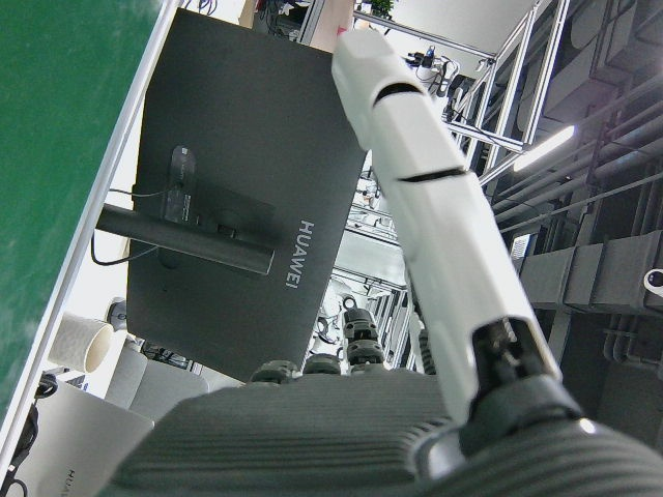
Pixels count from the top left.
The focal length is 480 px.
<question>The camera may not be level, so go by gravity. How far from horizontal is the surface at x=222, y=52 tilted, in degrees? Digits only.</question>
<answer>83</answer>
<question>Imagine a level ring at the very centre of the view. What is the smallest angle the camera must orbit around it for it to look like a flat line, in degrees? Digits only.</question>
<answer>0</answer>
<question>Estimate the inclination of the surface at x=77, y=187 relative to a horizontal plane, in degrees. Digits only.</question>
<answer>0</answer>
